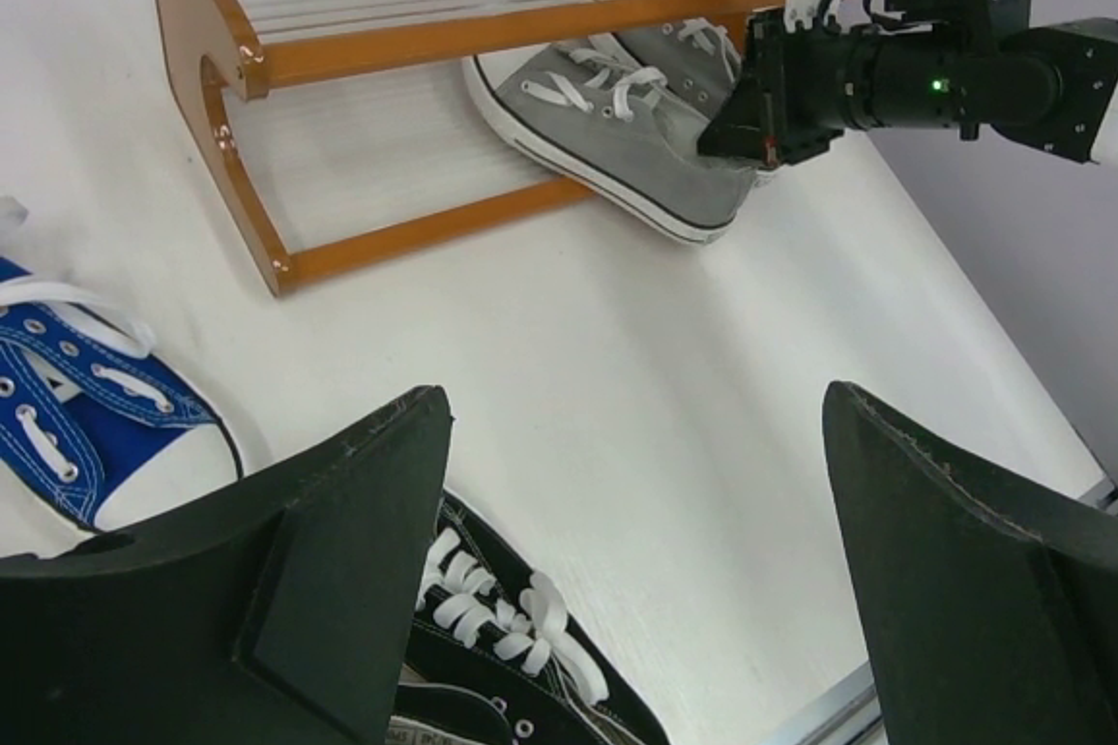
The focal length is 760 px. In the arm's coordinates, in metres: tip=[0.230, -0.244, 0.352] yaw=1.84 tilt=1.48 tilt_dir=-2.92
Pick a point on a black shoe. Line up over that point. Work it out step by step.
Black shoe: at (496, 633)
Spot straight below the gripper: (404, 663)
Offset right in the image ≈ 0.033 m
Offset up in the image ≈ 0.006 m
Image right, in the arm's axes = (cos(yaw), sin(yaw)) = (cos(1.84), sin(1.84)) = (-0.266, 0.964)
Image up, in the arm's axes = (-sin(yaw), cos(yaw)) = (-0.964, -0.266)
Move = offset right × image right + offset up × image up = 0.033 × (-0.266, 0.964) + 0.006 × (-0.964, -0.266) = (-0.015, 0.030) m
Goal = tip + move = (0.230, -0.244) + (-0.015, 0.030) = (0.215, -0.214) m
Distance to move = √((-0.015)² + 0.030²) = 0.034 m
Already lined up (within 0.02 m)? 0.034 ≥ 0.02, so no
